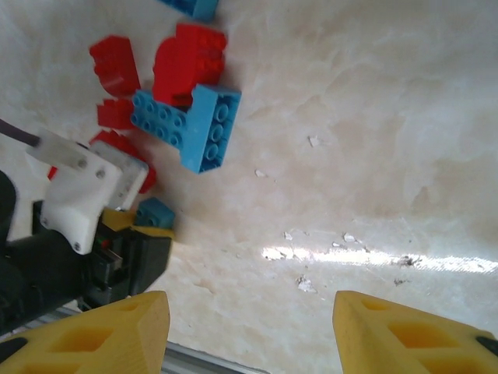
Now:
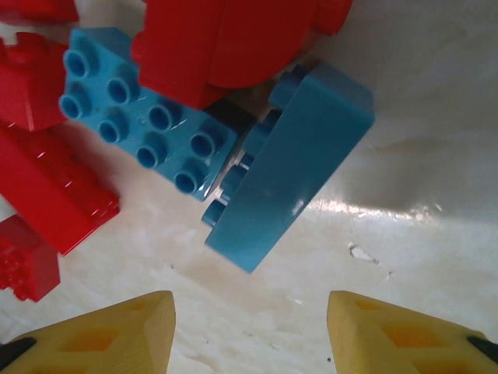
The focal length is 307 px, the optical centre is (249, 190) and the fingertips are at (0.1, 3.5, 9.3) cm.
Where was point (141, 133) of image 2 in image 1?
[157, 123]
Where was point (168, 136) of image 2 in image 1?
[166, 122]
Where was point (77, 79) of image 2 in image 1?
[136, 107]
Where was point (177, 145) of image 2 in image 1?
[170, 125]
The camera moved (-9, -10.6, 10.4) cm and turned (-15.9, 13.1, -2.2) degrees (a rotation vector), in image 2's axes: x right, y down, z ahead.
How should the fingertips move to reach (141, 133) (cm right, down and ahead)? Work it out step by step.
Same point in image 1: (157, 123)
Lens distortion: small
Without the rotation = (157, 123) rotated by (15.9, -13.1, 2.2) degrees = (61, 5)
Parallax in y = 5 - 133 = -128 px
Pixels from centre = 5 - 190 = -185 px
Depth = (focal length * move down - pixels from centre * move ahead) / parallax = (307 * (-10.6) - (-185) * 10.4) / (-128) = (-3254.2 - (-1924)) / (-128) = -1330.2 / (-128) = 10.4 cm
Right of the camera = (x - centre x) * depth / focal length = (141 - 249) * 10.4 / 307 = -3.7 cm
Down from the camera = (y - centre y) * depth / focal length = (133 - 190) * 10.4 / 307 = -1.9 cm
Offset = (right, down, depth) - fingertips = (-3.7, -1.9, 10.4) - (0.1, 3.5, 9.3) = (-3.8, -5.4, 1.1) cm
Is that point where the fingertips would close? no
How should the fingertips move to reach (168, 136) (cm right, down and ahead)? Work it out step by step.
Same point in image 1: (166, 122)
Lens distortion: small
Without the rotation = (166, 122) rotated by (15.9, -13.1, 2.2) degrees = (73, 5)
Parallax in y = 5 - 136 = -131 px
Pixels from centre = 5 - 190 = -185 px
Depth = (focal length * move down - pixels from centre * move ahead) / parallax = (307 * (-10.6) - (-185) * 10.4) / (-131) = (-3254.2 - (-1924)) / (-131) = -1330.2 / (-131) = 10.2 cm
Right of the camera = (x - centre x) * depth / focal length = (168 - 249) * 10.2 / 307 = -2.7 cm
Down from the camera = (y - centre y) * depth / focal length = (136 - 190) * 10.2 / 307 = -1.8 cm
Offset = (right, down, depth) - fingertips = (-2.7, -1.8, 10.2) - (0.1, 3.5, 9.3) = (-2.8, -5.3, 0.9) cm
Is that point where the fingertips would close? no
